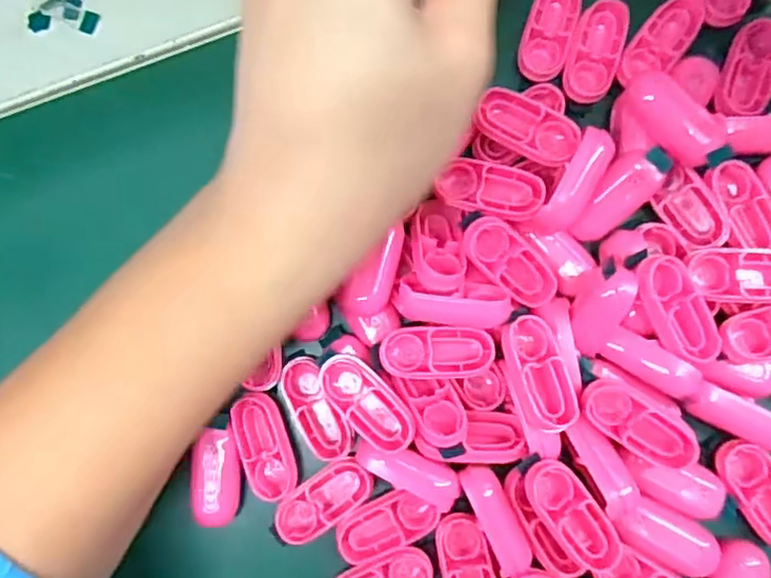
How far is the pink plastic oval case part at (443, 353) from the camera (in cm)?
19.8
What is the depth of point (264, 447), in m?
0.205
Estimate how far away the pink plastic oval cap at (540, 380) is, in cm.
19.2
